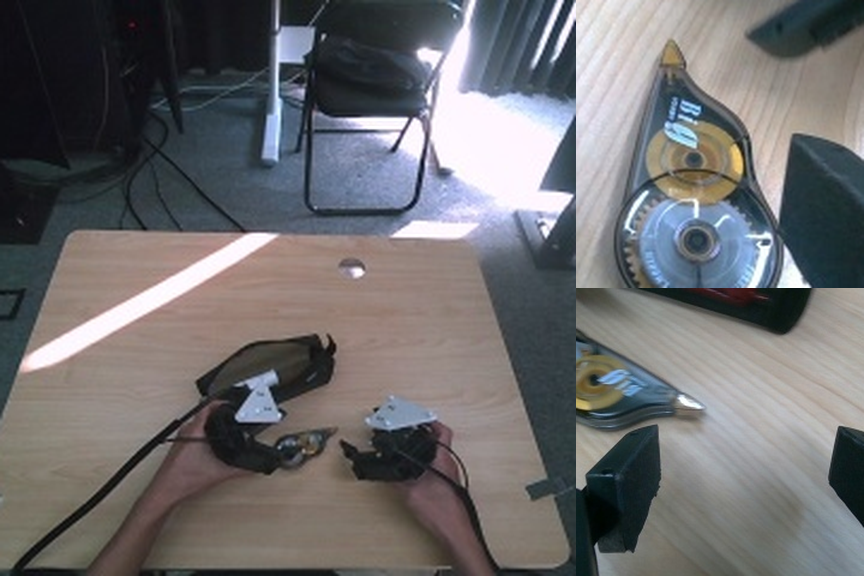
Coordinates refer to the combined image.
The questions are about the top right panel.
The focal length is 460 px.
**Question:** Is the camera more than 30 centimetres away from the correction tape dispenser at 697,219?
**Answer:** No.

**Question:** Which one is more distant from the lens: the spot at 744,248 or the spot at 754,126?
**Answer:** The spot at 754,126.

**Question:** depth of the spot at 846,267
Measure in centimetres.
**Answer:** 8.3 centimetres.

**Question:** what depth is the spot at 752,113 at
Measure in centimetres.
**Answer:** 17.7 centimetres.

